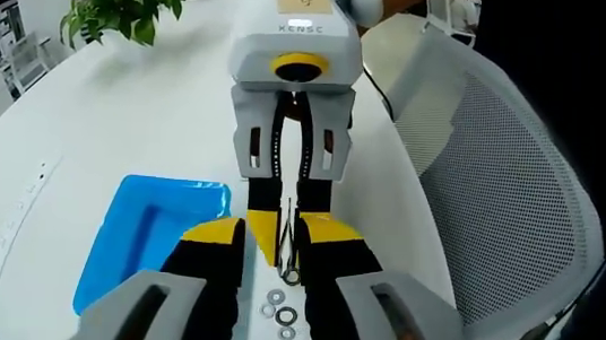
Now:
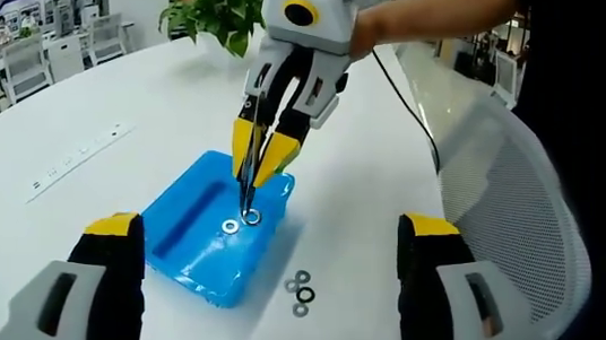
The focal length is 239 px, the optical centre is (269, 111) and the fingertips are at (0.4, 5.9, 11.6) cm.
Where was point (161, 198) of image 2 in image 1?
[92, 252]
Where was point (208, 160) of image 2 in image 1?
[129, 188]
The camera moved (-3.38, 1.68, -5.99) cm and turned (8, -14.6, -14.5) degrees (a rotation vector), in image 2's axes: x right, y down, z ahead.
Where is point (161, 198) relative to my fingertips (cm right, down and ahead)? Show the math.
Match in image 1: (92, 252)
Lens distortion: too large to triangulate
Depth ≈ 22.4 cm
Right of the camera ≈ -11.6 cm
Down from the camera ≈ 9.3 cm
From the fingertips = (right, down, depth) - fingertips = (-11.6, 9.3, 22.4) - (0.4, 5.9, 11.6) = (-12.0, 3.4, 10.8) cm
Between the fingers? no
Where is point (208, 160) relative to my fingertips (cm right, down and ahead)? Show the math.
Match in image 1: (129, 188)
Lens distortion: too large to triangulate
Depth ≈ 29.9 cm
Right of the camera ≈ -7.9 cm
Down from the camera ≈ 6.5 cm
From the fingertips = (right, down, depth) - fingertips = (-7.9, 6.5, 29.9) - (0.4, 5.9, 11.6) = (-8.3, 0.6, 18.3) cm
Between the fingers? no
